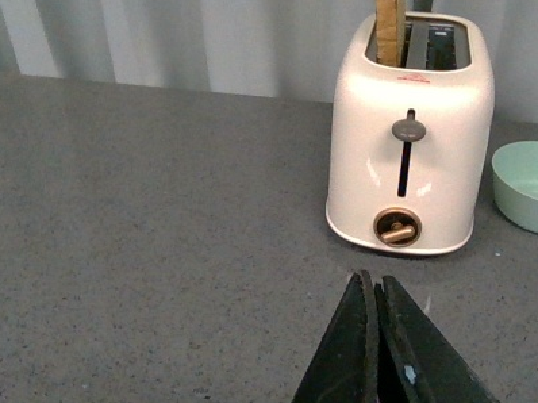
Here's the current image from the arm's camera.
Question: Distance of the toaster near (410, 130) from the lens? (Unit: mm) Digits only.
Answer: 374

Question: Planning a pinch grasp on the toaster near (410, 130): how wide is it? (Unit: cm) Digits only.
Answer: 12.1

